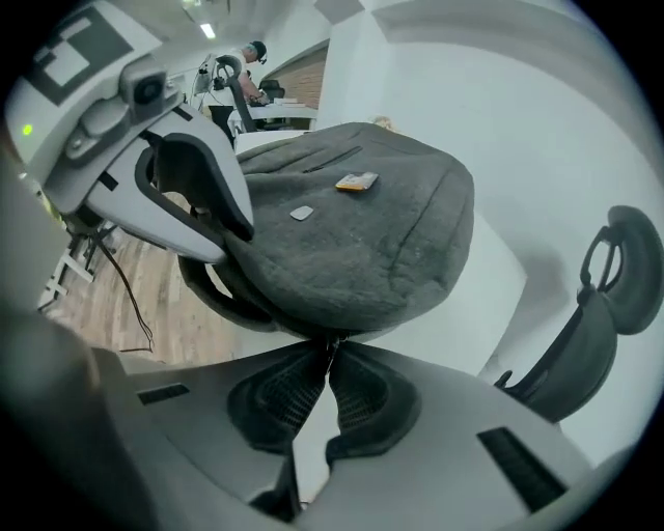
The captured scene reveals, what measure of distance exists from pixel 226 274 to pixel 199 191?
73 millimetres

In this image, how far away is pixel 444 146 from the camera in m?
0.484

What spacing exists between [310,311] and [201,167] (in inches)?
5.13

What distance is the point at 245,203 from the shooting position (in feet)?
0.362

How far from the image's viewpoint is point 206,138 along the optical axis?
75 mm

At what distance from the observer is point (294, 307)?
0.095 m

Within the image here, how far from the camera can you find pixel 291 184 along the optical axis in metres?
0.154

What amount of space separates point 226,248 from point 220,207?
0.108ft

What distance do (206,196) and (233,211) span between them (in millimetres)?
31

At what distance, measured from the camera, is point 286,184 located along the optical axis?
15.4cm

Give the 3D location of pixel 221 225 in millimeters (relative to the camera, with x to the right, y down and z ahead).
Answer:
(-91, -31, 111)

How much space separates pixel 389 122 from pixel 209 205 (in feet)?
2.155

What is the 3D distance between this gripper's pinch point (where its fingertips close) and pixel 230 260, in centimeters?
9.4

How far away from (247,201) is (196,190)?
1.89 inches

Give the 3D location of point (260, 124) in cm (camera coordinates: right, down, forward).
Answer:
(-72.6, -141.0, 119.8)

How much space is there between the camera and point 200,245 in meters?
0.084

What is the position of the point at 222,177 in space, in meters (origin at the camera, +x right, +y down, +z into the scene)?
(-0.080, -0.063, 0.092)

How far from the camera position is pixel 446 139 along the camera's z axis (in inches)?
18.14

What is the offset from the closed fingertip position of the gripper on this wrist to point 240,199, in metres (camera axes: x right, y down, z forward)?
(-0.065, -0.103, 0.000)

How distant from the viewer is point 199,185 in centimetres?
9.5
